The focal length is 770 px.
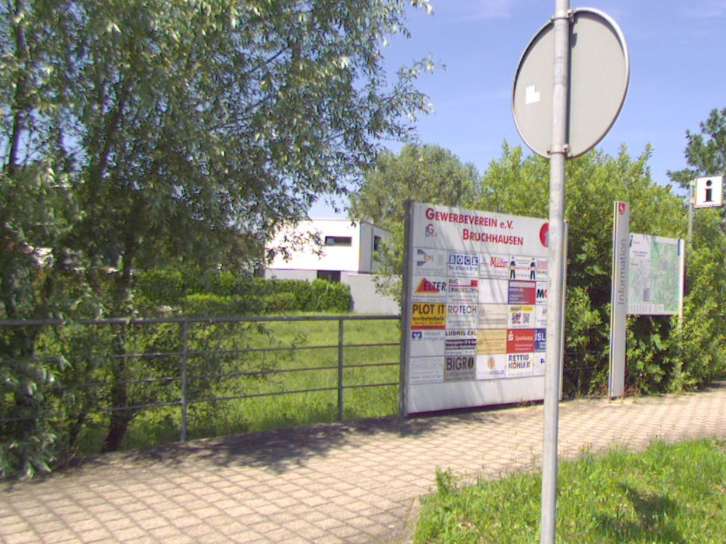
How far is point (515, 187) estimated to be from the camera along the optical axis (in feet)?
33.8

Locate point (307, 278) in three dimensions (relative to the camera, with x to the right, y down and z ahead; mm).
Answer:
(-3813, 433, 55083)

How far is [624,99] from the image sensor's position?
2.95 metres

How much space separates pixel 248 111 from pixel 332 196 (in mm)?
1943

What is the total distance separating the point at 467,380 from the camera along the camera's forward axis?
26.6ft

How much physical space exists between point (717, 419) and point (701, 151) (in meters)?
42.7

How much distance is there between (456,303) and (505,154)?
3562 millimetres

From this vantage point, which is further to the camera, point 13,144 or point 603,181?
point 603,181

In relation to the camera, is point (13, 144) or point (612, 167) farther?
point (612, 167)

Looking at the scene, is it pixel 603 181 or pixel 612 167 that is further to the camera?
pixel 612 167

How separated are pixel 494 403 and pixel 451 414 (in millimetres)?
905

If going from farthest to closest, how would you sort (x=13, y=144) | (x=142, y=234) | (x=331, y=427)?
(x=331, y=427), (x=13, y=144), (x=142, y=234)

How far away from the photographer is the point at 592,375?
9.90 metres

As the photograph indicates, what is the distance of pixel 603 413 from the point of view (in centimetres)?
828

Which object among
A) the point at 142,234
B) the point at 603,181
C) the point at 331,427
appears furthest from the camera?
the point at 331,427

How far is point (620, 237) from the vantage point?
935 cm

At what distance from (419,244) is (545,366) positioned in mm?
2344

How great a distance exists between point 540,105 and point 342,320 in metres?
4.61

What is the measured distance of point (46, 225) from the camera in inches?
222

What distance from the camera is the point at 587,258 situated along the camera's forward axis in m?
10.4

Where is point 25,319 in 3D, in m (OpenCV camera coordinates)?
(-2.40, 0.33, 5.72)

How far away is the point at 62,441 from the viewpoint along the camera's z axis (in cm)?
987

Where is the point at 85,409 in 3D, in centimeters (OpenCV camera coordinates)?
(-208, 100, 596)
